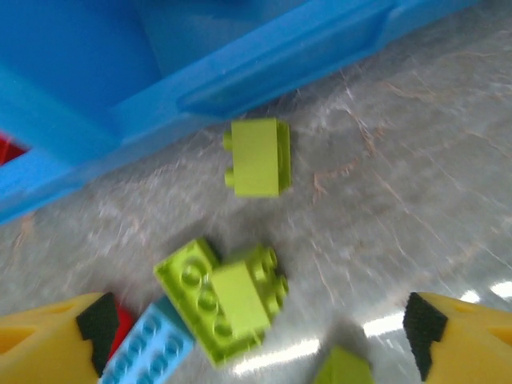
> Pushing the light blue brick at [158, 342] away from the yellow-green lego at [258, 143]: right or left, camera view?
left
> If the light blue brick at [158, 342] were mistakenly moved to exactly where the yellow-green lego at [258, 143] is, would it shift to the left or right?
right
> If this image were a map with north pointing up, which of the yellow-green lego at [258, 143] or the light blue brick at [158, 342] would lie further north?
the yellow-green lego
